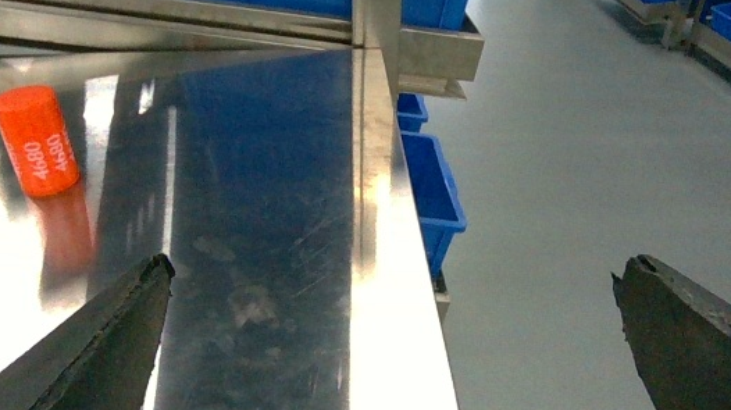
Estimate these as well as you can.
Should the hand be moved left or right to match up with the capacitor? Answer: The answer is left.
